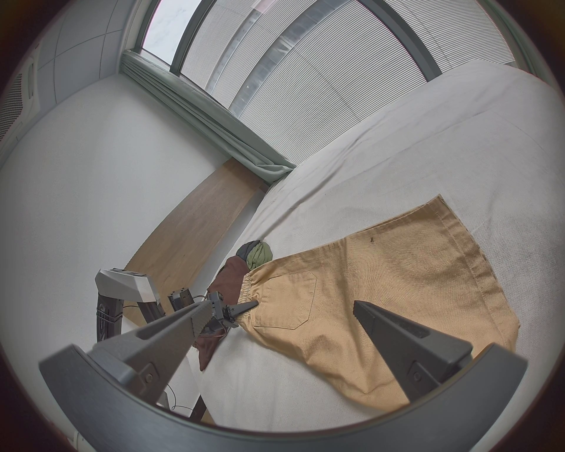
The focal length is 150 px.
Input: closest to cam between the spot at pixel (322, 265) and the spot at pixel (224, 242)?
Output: the spot at pixel (322, 265)
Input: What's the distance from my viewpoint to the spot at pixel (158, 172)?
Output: 35.8 inches
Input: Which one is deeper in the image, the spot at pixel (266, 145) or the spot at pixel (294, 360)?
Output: the spot at pixel (266, 145)
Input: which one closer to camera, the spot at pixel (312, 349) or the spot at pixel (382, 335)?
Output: the spot at pixel (382, 335)
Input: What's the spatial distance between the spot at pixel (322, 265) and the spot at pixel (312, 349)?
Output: 6.2 inches
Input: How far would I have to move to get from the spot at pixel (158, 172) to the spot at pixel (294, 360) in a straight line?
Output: 52.7 inches
